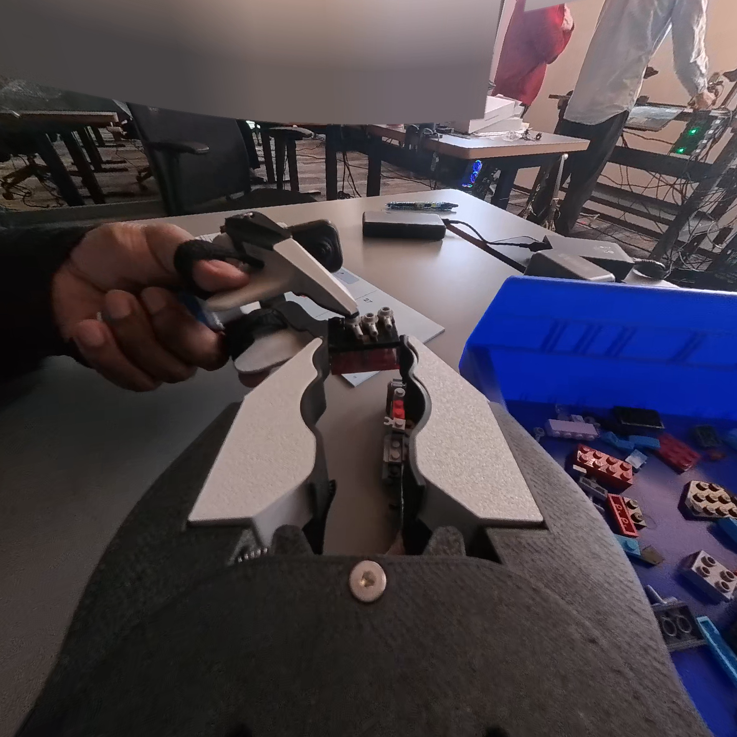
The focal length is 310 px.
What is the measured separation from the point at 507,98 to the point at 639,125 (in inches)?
49.11

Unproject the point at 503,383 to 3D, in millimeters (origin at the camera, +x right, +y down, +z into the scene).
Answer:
(107, 12, 246)

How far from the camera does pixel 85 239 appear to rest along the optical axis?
0.580 ft

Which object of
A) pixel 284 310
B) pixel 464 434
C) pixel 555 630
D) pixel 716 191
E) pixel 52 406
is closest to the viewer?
pixel 555 630

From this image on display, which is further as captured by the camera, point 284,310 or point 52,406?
point 52,406

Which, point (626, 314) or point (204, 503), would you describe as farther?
point (626, 314)

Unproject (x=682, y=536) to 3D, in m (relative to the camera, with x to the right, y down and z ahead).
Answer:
(0.186, 0.099, 0.183)

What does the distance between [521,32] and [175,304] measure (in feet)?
9.517

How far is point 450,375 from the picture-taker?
0.107 meters

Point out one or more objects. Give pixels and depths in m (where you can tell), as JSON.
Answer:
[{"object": "pen", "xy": [422, 205]}, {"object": "person", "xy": [622, 60], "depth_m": 1.616}, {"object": "instruction sheet", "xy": [410, 323], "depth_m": 0.327}, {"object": "black box", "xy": [402, 225], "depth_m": 0.476}, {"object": "blue bin", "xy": [598, 331], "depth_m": 0.212}]

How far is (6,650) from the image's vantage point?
5.37 inches

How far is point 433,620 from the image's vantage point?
4.6 cm

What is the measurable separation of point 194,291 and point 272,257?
4.8cm

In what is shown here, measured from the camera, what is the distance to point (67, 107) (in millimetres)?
1189

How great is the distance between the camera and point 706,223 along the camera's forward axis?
7.119ft

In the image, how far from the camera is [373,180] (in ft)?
6.739

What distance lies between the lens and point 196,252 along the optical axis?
0.162 meters

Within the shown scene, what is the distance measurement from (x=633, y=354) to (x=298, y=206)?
552 mm
